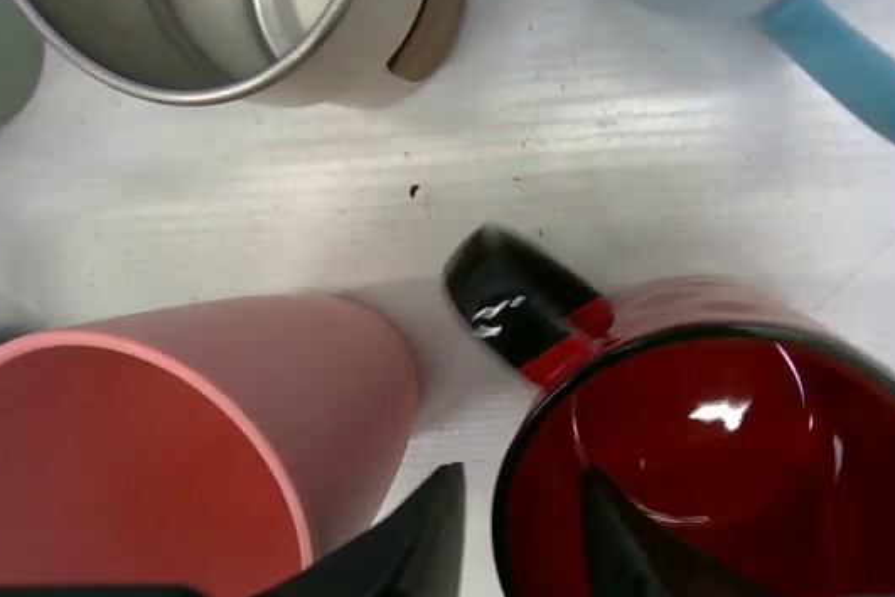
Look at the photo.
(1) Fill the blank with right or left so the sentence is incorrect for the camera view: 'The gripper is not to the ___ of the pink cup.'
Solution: Right.
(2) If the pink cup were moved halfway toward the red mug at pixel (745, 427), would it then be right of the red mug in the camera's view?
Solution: No.
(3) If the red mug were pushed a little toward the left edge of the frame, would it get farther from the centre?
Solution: No.
